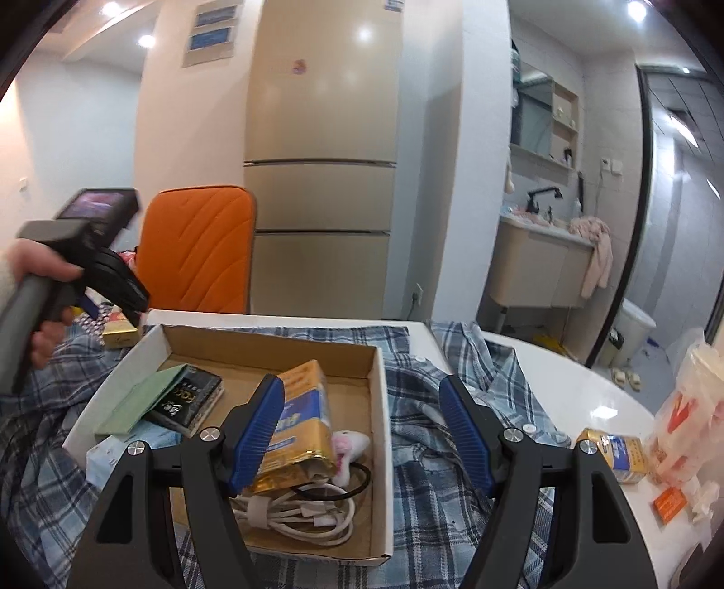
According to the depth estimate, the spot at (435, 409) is 8 inches from the camera.
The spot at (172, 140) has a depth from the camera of 42 inches.
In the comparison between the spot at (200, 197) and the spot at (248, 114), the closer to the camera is the spot at (200, 197).
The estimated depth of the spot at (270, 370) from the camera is 10 inches.
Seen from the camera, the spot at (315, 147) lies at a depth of 31 inches.
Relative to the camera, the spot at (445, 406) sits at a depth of 4 inches.
